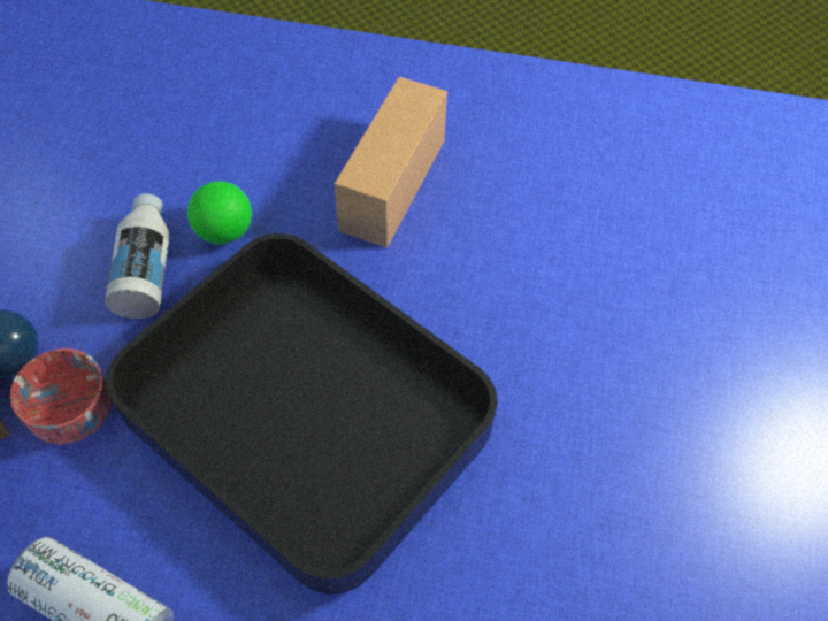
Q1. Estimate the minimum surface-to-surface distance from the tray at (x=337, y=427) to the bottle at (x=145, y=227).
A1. 2.5 cm

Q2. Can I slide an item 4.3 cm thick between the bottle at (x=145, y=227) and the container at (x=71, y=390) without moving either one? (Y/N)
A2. Y

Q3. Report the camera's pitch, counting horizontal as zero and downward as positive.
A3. 57 deg

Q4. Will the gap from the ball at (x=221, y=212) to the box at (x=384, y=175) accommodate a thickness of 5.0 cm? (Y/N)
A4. Y

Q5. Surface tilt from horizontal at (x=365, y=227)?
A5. 90 deg

